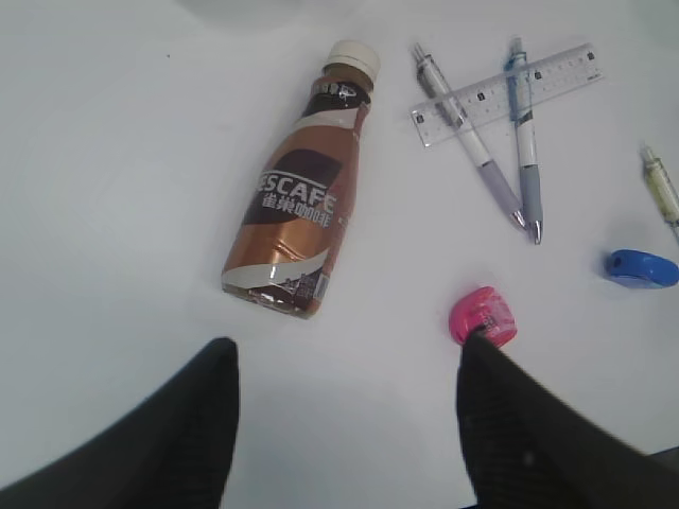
If the gripper moves 90 mm in the direction it points, is it still short of the pink sharpener, or not?
A) Yes B) No
Answer:
A
With 300 mm more along my pointing direction, would I still be short of the bottle at x=279, y=265?
A) No B) Yes
Answer:
A
How far should you strafe to line up with the pink sharpener?
A) left: 91 mm B) right: 91 mm
Answer:
B
How far do I need to slide sideways to line up with the bottle at x=279, y=265?
A) right: 35 mm B) left: 35 mm
Answer:
B
